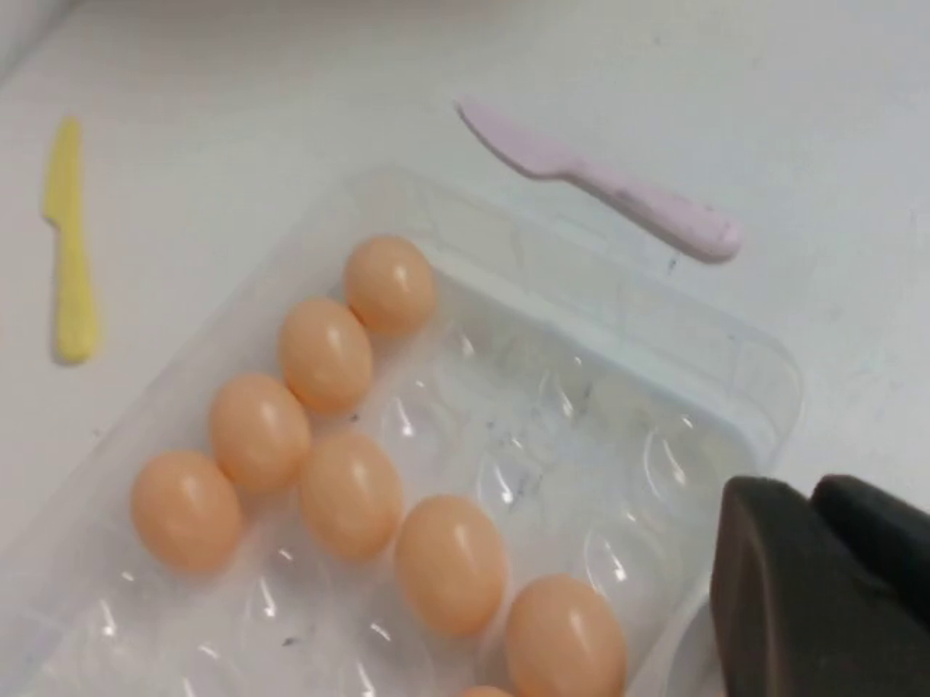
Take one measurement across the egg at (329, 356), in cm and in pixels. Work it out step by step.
Real span ≈ 4.3 cm
Edge pixels: (279, 356), (372, 356)
Span in pixels = 372 − 279 = 93 px
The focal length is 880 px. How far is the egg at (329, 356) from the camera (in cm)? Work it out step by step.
Distance = focal length × real span / span in pixels = 880 × 4.3 / 93 = 40.7 cm
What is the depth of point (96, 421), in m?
0.458
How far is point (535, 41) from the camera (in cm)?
53.5
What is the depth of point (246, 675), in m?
0.372
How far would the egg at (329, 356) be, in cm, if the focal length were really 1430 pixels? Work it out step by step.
Distance = focal length × real span / span in pixels = 1430 × 4.3 / 93 = 66.1 cm
